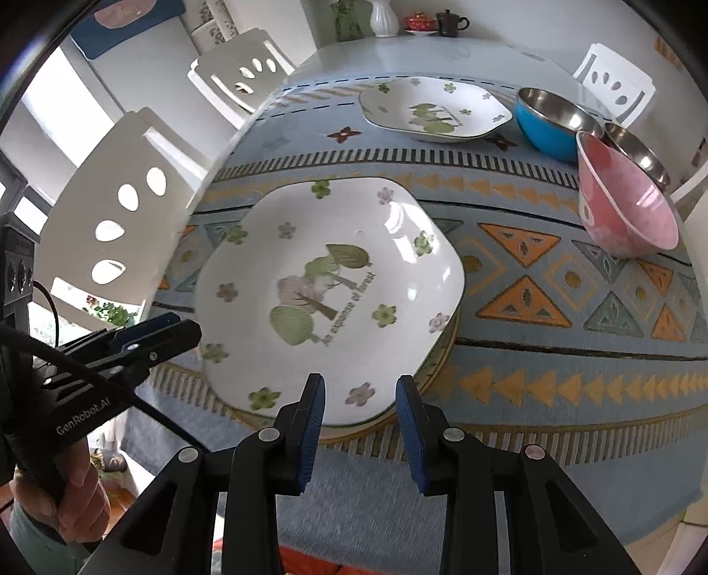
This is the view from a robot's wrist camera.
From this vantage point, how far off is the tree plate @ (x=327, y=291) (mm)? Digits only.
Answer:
200
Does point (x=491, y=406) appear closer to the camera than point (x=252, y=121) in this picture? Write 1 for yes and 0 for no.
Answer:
1
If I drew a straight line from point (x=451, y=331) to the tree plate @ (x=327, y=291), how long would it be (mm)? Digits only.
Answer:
95
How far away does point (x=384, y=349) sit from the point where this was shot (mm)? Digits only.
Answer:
176
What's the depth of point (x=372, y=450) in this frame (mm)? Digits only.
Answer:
168
